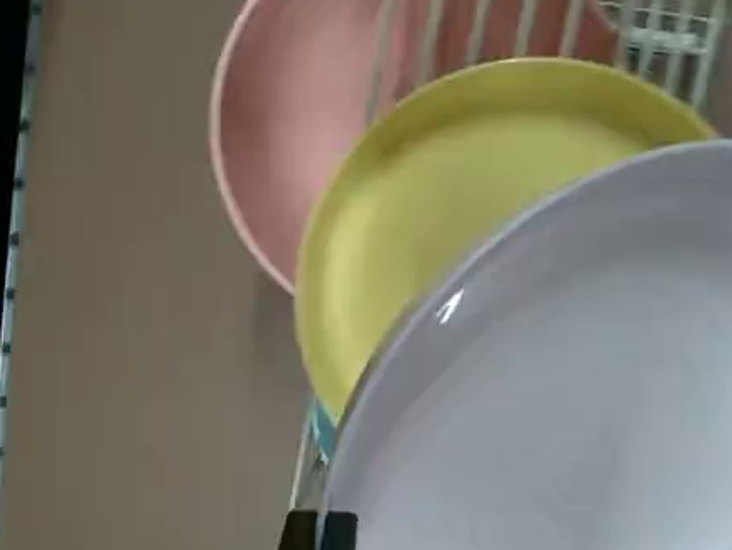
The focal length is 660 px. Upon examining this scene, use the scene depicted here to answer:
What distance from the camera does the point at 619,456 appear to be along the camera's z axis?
18.4cm

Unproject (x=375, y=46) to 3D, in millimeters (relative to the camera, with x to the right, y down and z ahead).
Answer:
(5, -132, 393)

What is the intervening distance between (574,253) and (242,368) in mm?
330

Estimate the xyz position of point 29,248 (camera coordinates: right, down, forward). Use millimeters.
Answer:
(-242, -19, 469)

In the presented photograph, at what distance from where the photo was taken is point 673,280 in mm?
176

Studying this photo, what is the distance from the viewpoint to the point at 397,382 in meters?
0.152

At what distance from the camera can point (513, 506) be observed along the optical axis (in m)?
0.178

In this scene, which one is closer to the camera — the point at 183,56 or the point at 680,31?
the point at 680,31

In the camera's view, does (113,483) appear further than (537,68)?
Yes

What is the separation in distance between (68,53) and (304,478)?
34.0 centimetres

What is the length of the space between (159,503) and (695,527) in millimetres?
373

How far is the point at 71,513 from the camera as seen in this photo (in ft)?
1.527

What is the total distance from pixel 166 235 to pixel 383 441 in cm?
34.1

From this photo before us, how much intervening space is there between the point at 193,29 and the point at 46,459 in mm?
325

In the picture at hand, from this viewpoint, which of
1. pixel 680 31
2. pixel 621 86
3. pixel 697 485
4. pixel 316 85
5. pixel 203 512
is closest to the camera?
pixel 697 485

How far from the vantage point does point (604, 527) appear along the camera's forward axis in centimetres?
18.9

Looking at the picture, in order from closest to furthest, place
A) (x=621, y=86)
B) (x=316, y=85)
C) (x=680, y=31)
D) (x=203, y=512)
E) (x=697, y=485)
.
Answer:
(x=697, y=485), (x=621, y=86), (x=316, y=85), (x=680, y=31), (x=203, y=512)

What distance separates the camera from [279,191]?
0.376m

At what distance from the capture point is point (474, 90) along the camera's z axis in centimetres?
28.0

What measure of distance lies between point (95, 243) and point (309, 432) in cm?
20.2

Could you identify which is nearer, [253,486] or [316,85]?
[316,85]

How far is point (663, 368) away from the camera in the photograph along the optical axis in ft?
0.595

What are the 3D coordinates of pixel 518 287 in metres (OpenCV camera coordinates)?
(0.037, 0.003, 0.160)
